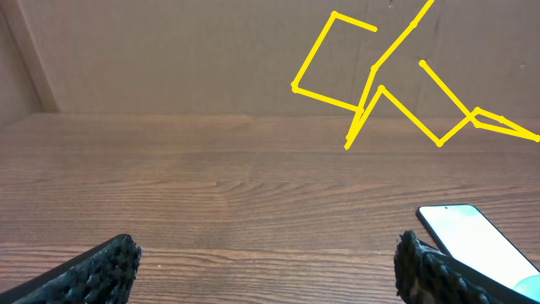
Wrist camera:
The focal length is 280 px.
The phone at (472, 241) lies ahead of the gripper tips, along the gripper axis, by 16 cm.
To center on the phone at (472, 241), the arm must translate right.
